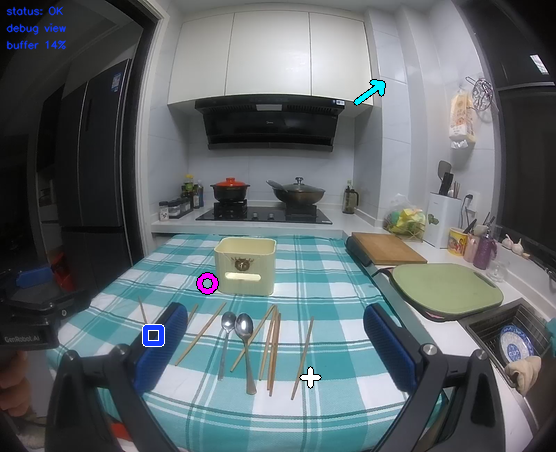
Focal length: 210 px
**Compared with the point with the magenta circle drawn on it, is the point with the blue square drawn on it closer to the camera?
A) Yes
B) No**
A

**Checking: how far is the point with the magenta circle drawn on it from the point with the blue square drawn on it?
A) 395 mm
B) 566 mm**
B

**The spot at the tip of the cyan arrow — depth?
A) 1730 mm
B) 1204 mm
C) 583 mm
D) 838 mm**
D

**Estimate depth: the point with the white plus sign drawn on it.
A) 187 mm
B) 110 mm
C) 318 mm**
C

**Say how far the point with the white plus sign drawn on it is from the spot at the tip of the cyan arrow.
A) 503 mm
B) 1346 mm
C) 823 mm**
B

